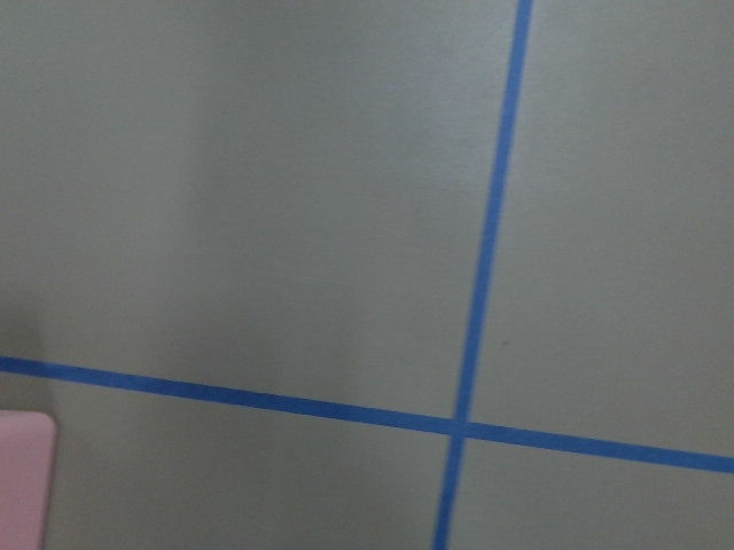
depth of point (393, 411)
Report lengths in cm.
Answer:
Around 33.6 centimetres.
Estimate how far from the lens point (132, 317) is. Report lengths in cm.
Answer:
Somewhere near 34.7 centimetres.
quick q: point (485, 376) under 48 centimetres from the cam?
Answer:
yes
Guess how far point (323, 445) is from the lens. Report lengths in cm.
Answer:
33.5 centimetres.
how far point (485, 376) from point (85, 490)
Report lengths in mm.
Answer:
That's roughly 264 millimetres.
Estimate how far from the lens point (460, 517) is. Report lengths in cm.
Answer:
Looks like 32.8 centimetres.
